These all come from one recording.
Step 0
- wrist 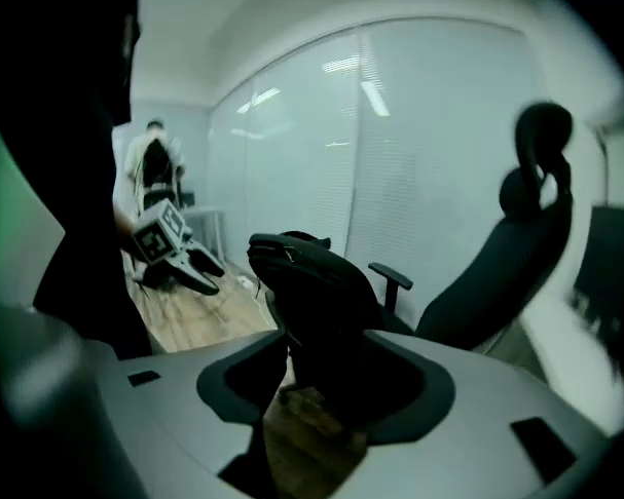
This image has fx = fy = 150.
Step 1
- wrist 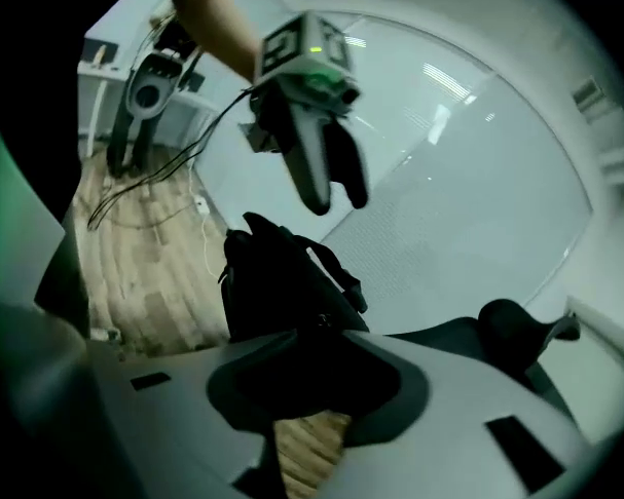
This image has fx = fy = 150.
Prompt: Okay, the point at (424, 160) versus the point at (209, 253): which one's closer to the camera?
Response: the point at (424, 160)

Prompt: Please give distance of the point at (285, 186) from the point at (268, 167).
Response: 0.240m

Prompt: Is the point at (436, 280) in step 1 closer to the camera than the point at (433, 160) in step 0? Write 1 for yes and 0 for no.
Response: 0

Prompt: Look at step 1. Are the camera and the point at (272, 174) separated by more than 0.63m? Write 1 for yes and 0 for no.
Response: 1

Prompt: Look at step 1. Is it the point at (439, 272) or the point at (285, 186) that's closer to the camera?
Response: the point at (439, 272)

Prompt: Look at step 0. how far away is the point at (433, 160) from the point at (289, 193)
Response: 1.049m

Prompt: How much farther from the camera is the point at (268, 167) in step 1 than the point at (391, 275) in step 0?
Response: 0.400m

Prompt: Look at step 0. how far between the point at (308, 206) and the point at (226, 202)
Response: 1.391m

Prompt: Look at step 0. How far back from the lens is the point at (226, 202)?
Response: 1.926m

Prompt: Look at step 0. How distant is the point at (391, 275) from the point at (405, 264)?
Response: 0.201m

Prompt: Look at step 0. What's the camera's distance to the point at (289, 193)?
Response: 1.263m

